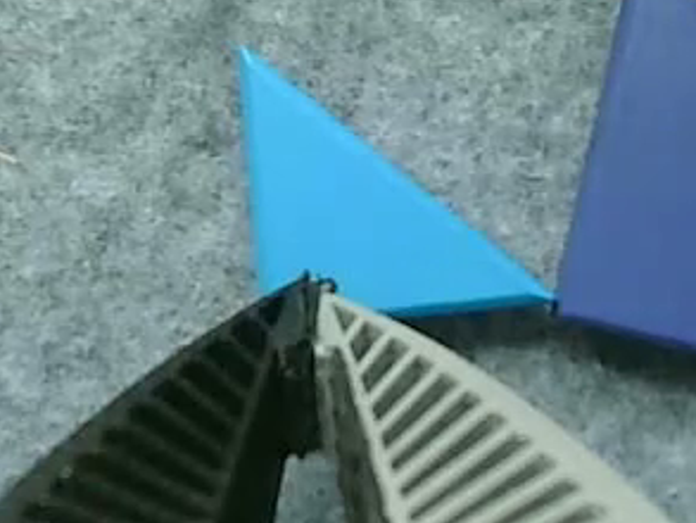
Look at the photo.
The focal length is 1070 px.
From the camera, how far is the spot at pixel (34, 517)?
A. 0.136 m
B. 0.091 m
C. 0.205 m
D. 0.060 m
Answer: B
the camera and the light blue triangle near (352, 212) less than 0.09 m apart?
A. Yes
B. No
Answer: B
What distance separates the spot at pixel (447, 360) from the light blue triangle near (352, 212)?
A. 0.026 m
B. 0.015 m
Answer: A
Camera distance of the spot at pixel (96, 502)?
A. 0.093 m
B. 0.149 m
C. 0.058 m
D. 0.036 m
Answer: A
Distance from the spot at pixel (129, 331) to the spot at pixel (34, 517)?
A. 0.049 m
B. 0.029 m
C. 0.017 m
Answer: A
